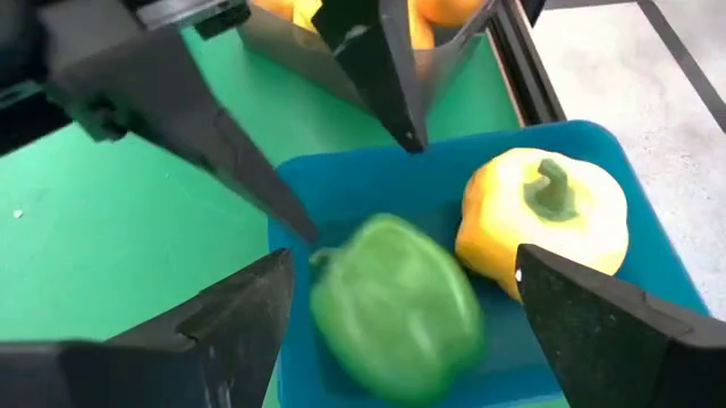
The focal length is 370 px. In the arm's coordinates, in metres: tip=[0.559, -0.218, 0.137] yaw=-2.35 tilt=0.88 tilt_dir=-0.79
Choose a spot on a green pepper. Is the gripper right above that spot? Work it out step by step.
Green pepper: pixel (394, 305)
Going straight down, the gripper lands at: (386, 304)
Error right in the image ≈ 0.004 m
Error up in the image ≈ -0.001 m
Image right, in the arm's axes = (cos(yaw), sin(yaw)) = (cos(-2.35), sin(-2.35)) = (-0.703, -0.711)
Image up, in the arm's axes = (-sin(yaw), cos(yaw)) = (0.711, -0.703)
Move = error right * image right + error up * image up = 0.004 * (-0.703, -0.711) + (-0.001) * (0.711, -0.703) = (-0.004, -0.002) m
Target = tip + move = (0.559, -0.218) + (-0.004, -0.002) = (0.555, -0.220) m
Distance to move = sqrt((-0.004)^2 + (-0.002)^2) = 0.004 m
Lined up (within 0.02 m)? 0.004 < 0.02, so yes
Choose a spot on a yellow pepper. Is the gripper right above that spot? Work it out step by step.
Yellow pepper: pixel (542, 198)
Going straight down, the gripper lands at: (386, 304)
Error right in the image ≈ 0.070 m
Error up in the image ≈ 0.043 m
Image right, in the arm's axes = (cos(yaw), sin(yaw)) = (cos(-2.35), sin(-2.35)) = (-0.703, -0.711)
Image up, in the arm's axes = (-sin(yaw), cos(yaw)) = (0.711, -0.703)
Move = error right * image right + error up * image up = 0.070 * (-0.703, -0.711) + 0.043 * (0.711, -0.703) = (-0.019, -0.080) m
Target = tip + move = (0.559, -0.218) + (-0.019, -0.080) = (0.540, -0.298) m
Distance to move = sqrt((-0.019)^2 + (-0.080)^2) = 0.082 m
Lined up (within 0.02 m)? 0.082 >= 0.02, so no
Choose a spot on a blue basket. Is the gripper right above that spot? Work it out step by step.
Blue basket: pixel (354, 185)
Going straight down, the gripper lands at: (386, 304)
Error right in the image ≈ -0.014 m
Error up in the image ≈ 0.076 m
Image right, in the arm's axes = (cos(yaw), sin(yaw)) = (cos(-2.35), sin(-2.35)) = (-0.703, -0.711)
Image up, in the arm's axes = (-sin(yaw), cos(yaw)) = (0.711, -0.703)
Move = error right * image right + error up * image up = -0.014 * (-0.703, -0.711) + 0.076 * (0.711, -0.703) = (0.064, -0.043) m
Target = tip + move = (0.559, -0.218) + (0.064, -0.043) = (0.623, -0.261) m
Distance to move = sqrt(0.064^2 + (-0.043)^2) = 0.077 m
Lined up (within 0.02 m)? 0.077 >= 0.02, so no
